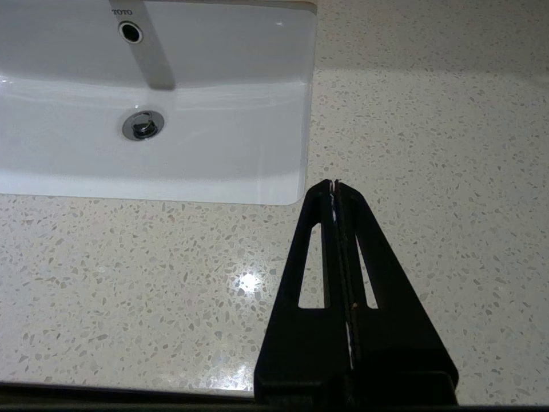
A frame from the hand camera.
What's the extra depth of the surface at x=85, y=48 beyond the surface at x=542, y=338? 0.301 meters more distance.
Can you measure the surface at x=36, y=258 to the surface at x=76, y=177? Looks like 0.183 meters.
The surface at x=379, y=39 is it farther from camera than the surface at x=129, y=42? no
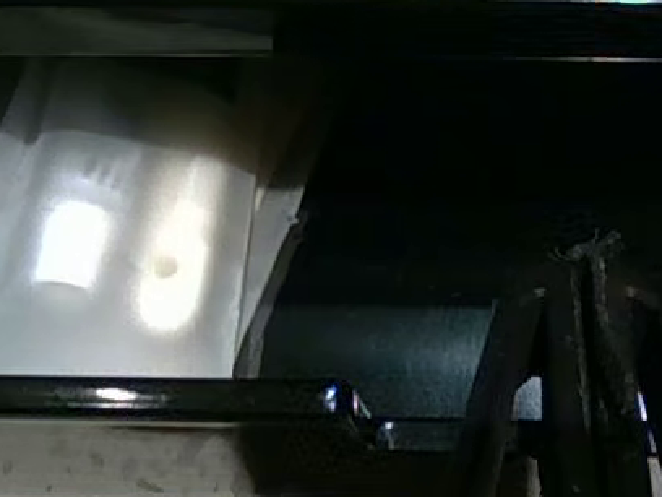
What's the extra depth of the surface at x=231, y=184 beyond the surface at x=41, y=431? 0.038 meters more distance.
Can you measure the surface at x=210, y=333 to the surface at x=231, y=184? Looks like 0.023 meters.
The surface at x=541, y=291 is it farther from camera than the surface at x=210, y=333? no
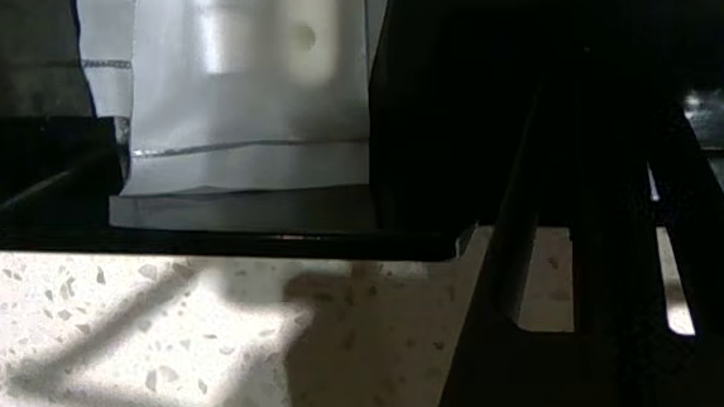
What's the extra depth of the surface at x=394, y=398 beyond the surface at x=36, y=25? 0.047 meters more distance.
Can you measure the surface at x=144, y=403 to the surface at x=292, y=364? Looks like 0.041 meters.
The surface at x=185, y=386 is it farther from camera than the surface at x=379, y=66? yes
